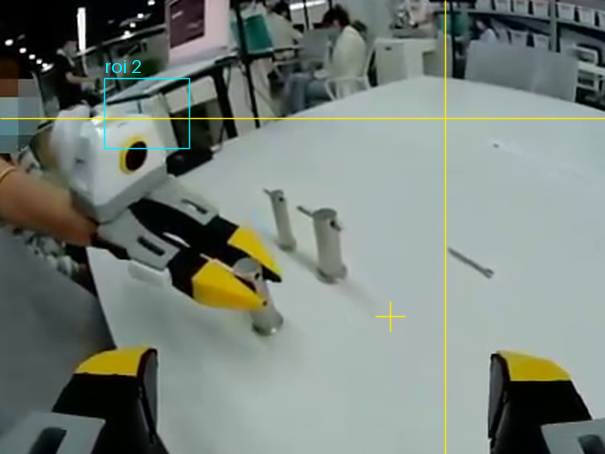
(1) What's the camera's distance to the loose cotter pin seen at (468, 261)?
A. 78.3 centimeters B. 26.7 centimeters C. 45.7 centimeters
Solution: B. 26.7 centimeters
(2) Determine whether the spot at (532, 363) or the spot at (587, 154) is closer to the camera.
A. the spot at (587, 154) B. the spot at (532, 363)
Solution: B. the spot at (532, 363)
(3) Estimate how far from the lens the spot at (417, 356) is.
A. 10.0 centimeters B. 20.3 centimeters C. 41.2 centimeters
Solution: B. 20.3 centimeters
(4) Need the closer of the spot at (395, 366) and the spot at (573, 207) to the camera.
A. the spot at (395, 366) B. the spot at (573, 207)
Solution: A. the spot at (395, 366)
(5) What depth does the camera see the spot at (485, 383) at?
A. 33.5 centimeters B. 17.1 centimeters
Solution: B. 17.1 centimeters
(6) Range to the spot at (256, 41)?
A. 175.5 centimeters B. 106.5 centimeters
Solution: A. 175.5 centimeters
